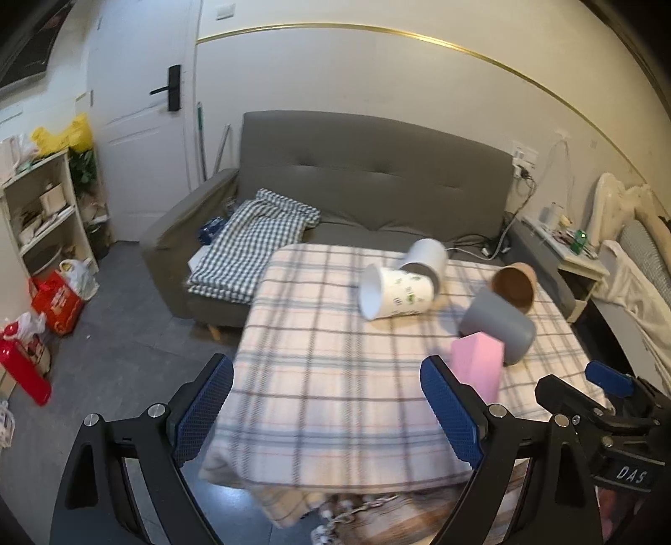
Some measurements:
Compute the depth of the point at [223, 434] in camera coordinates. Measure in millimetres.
about 198 mm
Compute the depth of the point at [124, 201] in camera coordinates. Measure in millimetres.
about 1209 mm
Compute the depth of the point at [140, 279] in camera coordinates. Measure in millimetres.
about 1127 mm
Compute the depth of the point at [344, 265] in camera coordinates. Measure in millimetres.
about 427 mm
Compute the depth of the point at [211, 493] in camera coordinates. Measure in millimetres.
about 480 mm
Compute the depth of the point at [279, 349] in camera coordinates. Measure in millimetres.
about 285 mm
